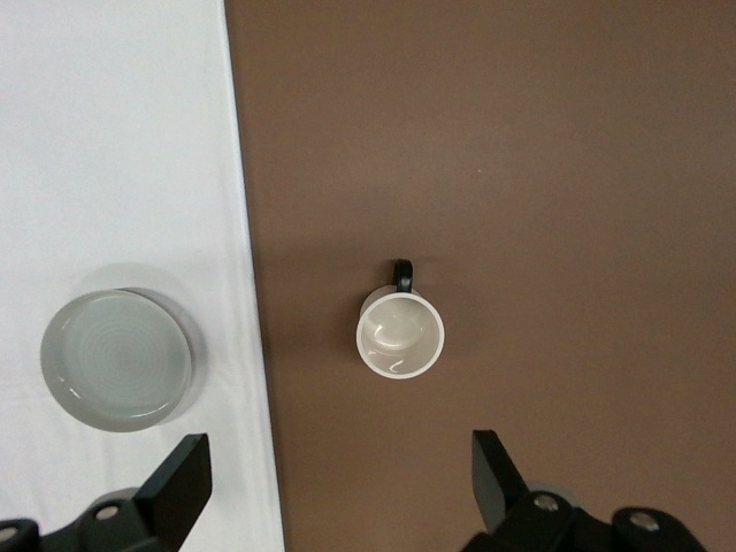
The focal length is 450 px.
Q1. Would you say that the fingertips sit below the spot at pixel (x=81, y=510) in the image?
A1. No.

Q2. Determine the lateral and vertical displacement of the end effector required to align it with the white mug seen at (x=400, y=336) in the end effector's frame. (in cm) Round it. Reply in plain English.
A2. The sideways and vertical offset from the gripper's axis to the white mug seen at (x=400, y=336) is 5 cm to the right and 6 cm down.

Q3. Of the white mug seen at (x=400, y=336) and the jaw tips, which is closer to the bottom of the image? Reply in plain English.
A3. The jaw tips are nearer the bottom of the image than the white mug seen at (x=400, y=336).

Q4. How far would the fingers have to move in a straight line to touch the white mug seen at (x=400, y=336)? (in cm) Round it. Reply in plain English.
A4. The straight-line distance between the gripper tips and the white mug seen at (x=400, y=336) is 41 cm.

